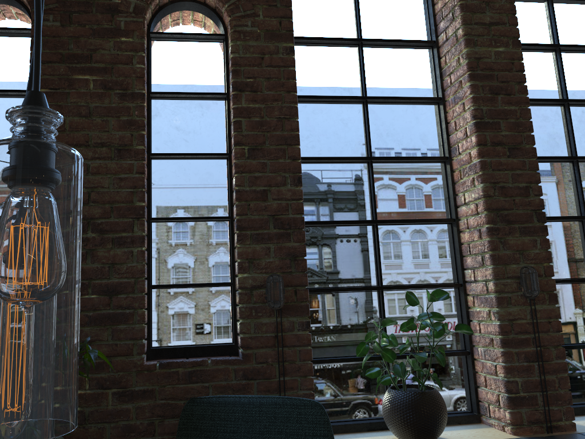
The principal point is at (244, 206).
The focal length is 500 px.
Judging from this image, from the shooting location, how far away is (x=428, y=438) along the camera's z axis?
2.17m

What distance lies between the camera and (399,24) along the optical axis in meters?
2.89

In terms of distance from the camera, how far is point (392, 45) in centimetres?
286

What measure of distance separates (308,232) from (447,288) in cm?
80

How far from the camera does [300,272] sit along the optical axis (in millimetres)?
2280

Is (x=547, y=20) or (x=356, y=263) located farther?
(x=547, y=20)

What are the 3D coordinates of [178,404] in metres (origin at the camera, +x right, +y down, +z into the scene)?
(-0.27, 0.83, 2.10)

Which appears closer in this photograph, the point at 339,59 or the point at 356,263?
the point at 356,263

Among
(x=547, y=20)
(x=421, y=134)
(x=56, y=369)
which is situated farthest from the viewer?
(x=547, y=20)

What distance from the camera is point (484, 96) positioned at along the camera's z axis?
255 centimetres

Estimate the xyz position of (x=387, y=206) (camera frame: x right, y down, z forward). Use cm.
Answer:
(76, 0, 269)

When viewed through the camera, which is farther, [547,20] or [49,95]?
[547,20]

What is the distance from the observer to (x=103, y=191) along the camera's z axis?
2.23 meters

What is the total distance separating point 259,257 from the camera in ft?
7.41

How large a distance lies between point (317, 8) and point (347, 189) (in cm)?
105

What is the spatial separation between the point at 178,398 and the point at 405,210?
150cm

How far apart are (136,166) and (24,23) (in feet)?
3.09

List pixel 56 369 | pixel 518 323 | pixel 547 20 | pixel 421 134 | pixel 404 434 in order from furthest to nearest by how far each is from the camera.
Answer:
pixel 547 20 → pixel 421 134 → pixel 518 323 → pixel 404 434 → pixel 56 369

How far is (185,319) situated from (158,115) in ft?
3.24

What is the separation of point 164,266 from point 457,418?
162cm

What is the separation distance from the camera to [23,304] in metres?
0.36

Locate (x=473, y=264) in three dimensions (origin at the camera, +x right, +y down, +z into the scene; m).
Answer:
(1.16, 0.29, 2.54)

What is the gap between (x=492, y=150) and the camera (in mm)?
2498
